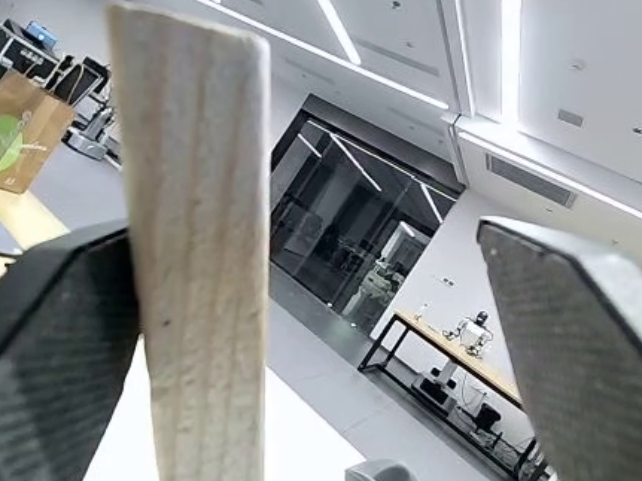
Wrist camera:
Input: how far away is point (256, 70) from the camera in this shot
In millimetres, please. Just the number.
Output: 68
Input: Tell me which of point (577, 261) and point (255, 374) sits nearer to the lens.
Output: point (577, 261)
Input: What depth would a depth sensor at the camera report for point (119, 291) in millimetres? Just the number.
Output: 75
